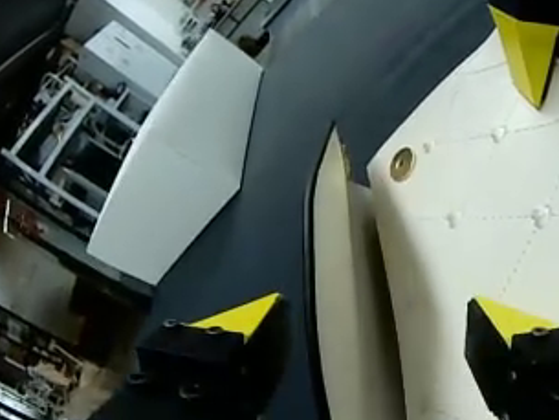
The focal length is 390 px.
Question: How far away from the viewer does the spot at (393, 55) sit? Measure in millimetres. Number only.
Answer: 359

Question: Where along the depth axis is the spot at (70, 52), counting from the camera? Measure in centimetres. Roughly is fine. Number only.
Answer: 419

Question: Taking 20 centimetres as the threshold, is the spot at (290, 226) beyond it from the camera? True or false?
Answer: True

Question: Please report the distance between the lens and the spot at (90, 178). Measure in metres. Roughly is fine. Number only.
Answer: 3.41

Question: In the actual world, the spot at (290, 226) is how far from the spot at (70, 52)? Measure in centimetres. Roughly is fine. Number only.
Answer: 511

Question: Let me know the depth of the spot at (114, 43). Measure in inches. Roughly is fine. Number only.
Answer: 169

